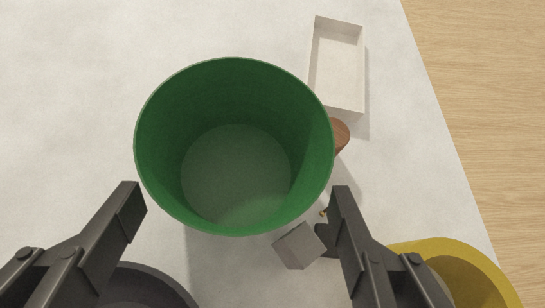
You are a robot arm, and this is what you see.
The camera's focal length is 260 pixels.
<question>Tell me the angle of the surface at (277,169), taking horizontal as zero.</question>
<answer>Roughly 0°.</answer>
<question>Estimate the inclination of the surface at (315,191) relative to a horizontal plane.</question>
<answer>Roughly 79°.</answer>
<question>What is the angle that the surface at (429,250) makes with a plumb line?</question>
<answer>Roughly 90°.</answer>
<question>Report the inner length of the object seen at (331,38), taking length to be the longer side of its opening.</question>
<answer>Roughly 12 cm.</answer>
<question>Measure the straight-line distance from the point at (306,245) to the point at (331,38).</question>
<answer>Roughly 26 cm.</answer>
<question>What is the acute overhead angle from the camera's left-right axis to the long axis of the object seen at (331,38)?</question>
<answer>Roughly 82°.</answer>
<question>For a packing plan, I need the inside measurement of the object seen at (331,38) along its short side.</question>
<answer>Roughly 6 cm.</answer>
